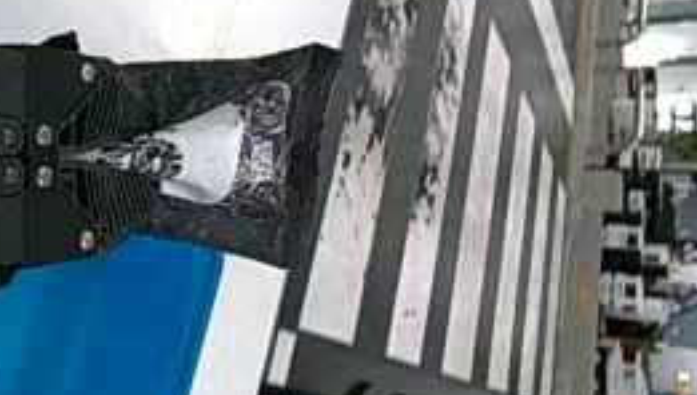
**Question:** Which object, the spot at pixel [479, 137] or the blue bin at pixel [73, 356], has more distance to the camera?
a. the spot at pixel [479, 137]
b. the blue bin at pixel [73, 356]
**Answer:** a

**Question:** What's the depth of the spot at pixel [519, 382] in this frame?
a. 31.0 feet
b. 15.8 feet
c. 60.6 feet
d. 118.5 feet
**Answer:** b

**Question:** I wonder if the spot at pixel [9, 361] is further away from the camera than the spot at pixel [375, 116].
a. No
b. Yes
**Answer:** a

